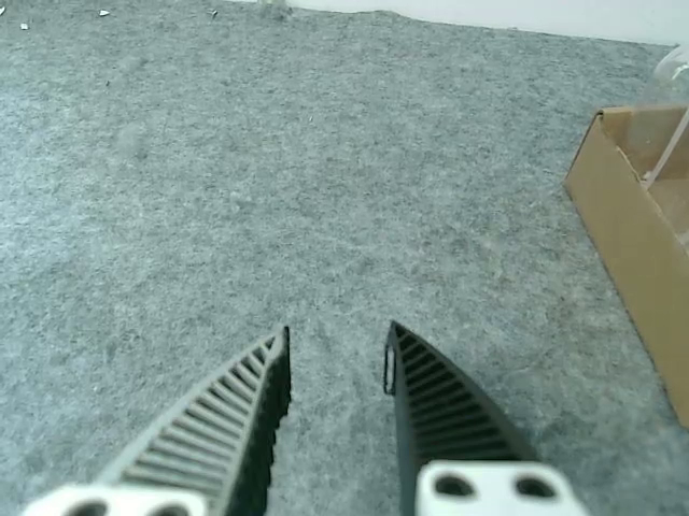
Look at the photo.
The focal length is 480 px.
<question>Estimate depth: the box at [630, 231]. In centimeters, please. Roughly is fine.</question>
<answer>Looking through the camera, the box at [630, 231] is about 25 centimeters away.</answer>
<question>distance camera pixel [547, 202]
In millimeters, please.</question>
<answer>Seen from the camera, pixel [547, 202] lies at a depth of 307 millimeters.</answer>
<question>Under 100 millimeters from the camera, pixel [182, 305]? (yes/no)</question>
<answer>No.</answer>
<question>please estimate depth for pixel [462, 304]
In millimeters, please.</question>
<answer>In this image, the depth of pixel [462, 304] is roughly 260 millimeters.</answer>
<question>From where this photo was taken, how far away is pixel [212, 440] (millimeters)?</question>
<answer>The camera sees pixel [212, 440] at a depth of 92 millimeters.</answer>
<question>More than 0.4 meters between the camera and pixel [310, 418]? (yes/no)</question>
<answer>No.</answer>
